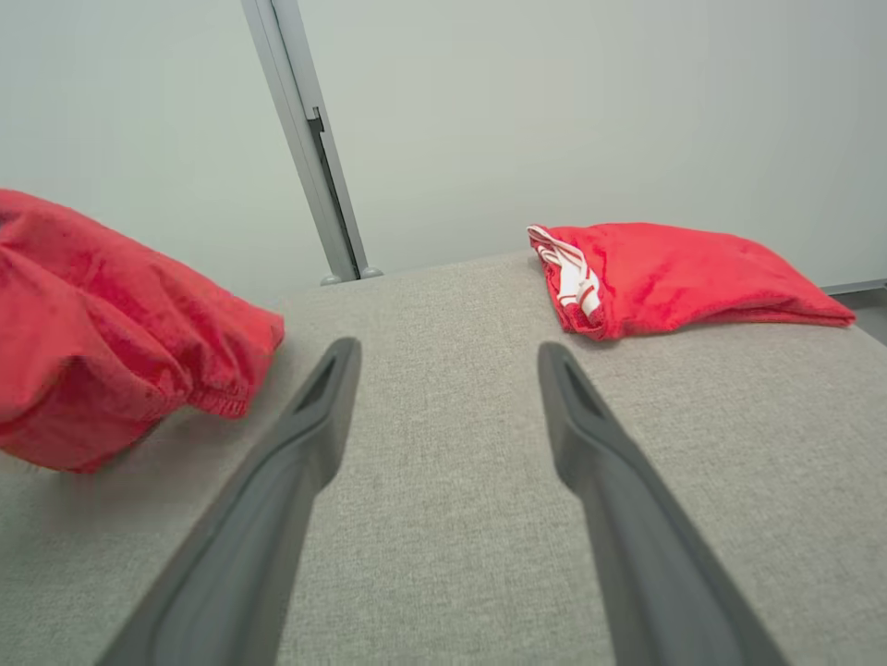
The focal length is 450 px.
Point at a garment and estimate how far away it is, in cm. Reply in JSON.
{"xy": [49, 324], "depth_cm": 18.9}
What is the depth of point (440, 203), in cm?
70.6
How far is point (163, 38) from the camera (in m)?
0.565
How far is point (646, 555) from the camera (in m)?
0.061
